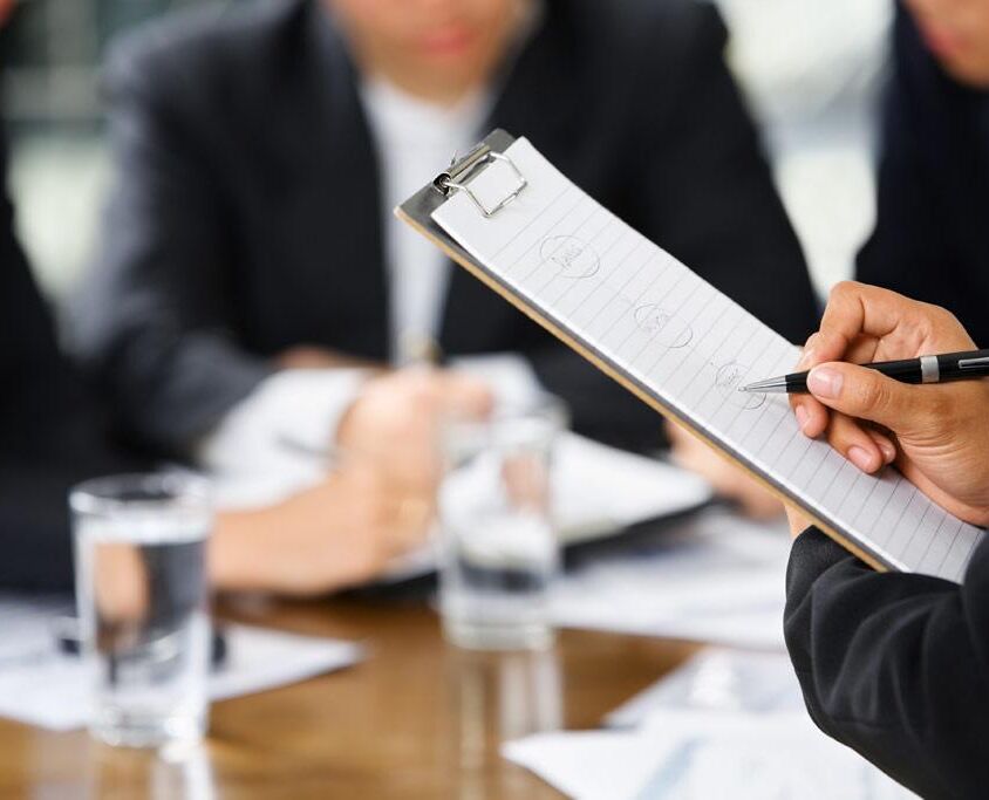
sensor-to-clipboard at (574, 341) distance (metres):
1.0
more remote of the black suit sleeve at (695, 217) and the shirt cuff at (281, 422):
black suit sleeve
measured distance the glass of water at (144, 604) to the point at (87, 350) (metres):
0.9
